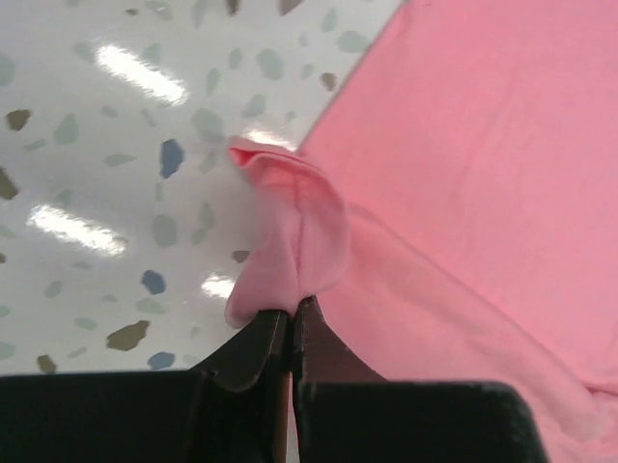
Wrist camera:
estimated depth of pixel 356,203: 24.8 cm
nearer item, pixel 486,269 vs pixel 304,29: Pixel 304,29
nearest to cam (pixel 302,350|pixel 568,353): Pixel 302,350
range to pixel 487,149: 26.9 cm
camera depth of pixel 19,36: 18.1 cm
